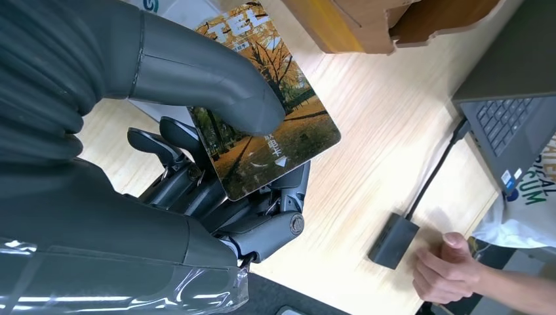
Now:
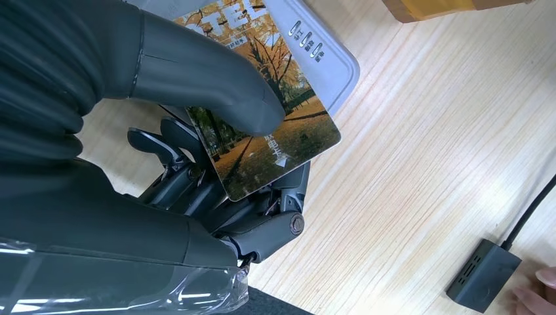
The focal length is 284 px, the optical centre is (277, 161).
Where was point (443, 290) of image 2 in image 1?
[366, 254]
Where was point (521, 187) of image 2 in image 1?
[417, 172]
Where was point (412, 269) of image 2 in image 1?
[341, 238]
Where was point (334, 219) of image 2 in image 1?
hidden
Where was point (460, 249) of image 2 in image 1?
[376, 221]
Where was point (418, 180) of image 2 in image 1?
[342, 168]
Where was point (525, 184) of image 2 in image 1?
[420, 170]
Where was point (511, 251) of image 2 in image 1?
[412, 220]
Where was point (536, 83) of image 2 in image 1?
[421, 96]
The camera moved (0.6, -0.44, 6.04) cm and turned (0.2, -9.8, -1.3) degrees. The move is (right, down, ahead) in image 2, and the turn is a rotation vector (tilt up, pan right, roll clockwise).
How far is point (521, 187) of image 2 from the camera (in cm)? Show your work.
In image 1: (417, 172)
Lens distortion: small
With the camera's turn undone = (417, 172) rotated by (-0.2, 9.8, 1.3) degrees = (483, 178)
Shift in x = 483 - 521 = -38 px
Pixels from centre = 483 - 277 = 206 px
Depth = (focal length * move right - pixels from centre * move ahead) / shift = (284 * 0.6 - 206 * 6.04) / (-38) = (170.4 - 1244.24) / (-38) = -1073.84 / (-38) = 28.3 cm
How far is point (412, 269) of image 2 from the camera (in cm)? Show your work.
In image 1: (341, 238)
Lens distortion: small
With the camera's turn undone = (341, 238) rotated by (-0.2, 9.8, 1.3) degrees = (393, 245)
Shift in y = 245 - 269 = -24 px
Pixels from centre = 245 - 161 = 84 px
Depth = (focal length * move down - pixels from centre * move ahead) / shift = (284 * (-0.44) - 84 * 6.04) / (-24) = (-124.96 - 507.36) / (-24) = -632.32 / (-24) = 26.3 cm
